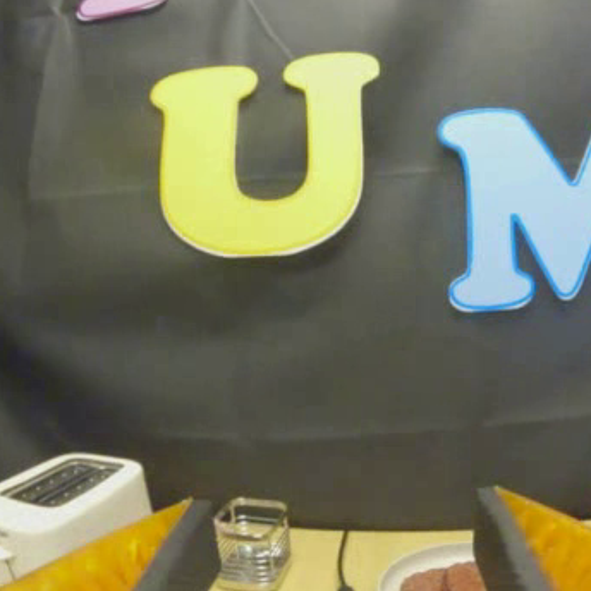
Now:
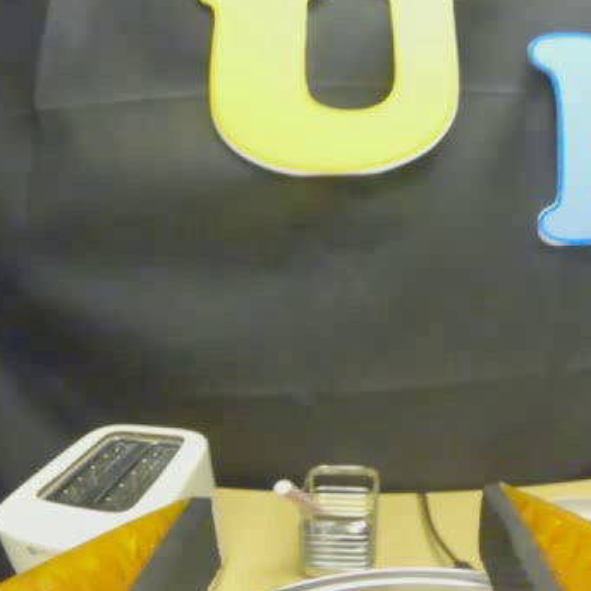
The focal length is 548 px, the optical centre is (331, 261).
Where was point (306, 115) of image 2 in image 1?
[235, 206]
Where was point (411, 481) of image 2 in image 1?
[336, 519]
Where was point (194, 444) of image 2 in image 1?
[131, 470]
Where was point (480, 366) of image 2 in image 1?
[395, 420]
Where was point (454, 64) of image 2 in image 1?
[361, 153]
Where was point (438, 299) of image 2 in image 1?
[354, 360]
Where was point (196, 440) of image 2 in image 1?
[133, 468]
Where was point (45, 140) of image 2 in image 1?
[36, 223]
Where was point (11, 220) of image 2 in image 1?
[11, 288]
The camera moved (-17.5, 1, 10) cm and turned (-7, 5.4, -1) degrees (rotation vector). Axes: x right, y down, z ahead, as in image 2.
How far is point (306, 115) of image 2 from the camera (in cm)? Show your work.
Match in image 1: (235, 206)
Lens distortion: too large to triangulate
Depth: about 64.8 cm
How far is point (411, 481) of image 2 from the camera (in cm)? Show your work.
Match in image 1: (336, 519)
Lens distortion: too large to triangulate
Depth: about 69.0 cm
